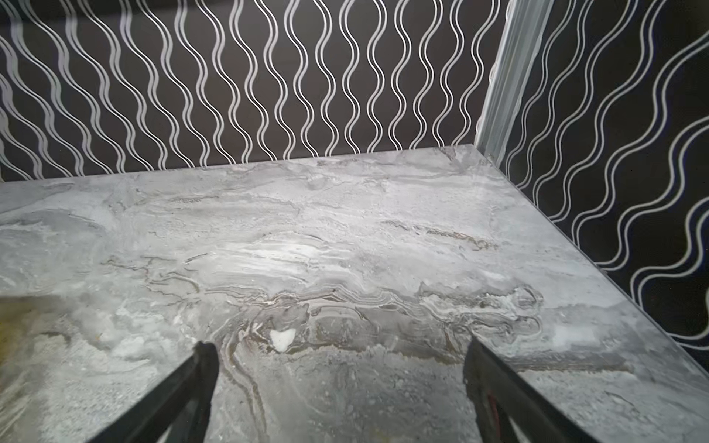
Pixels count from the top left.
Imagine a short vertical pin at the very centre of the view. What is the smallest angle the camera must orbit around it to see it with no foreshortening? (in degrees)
40 deg
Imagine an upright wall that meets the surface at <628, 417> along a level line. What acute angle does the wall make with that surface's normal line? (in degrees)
0 deg
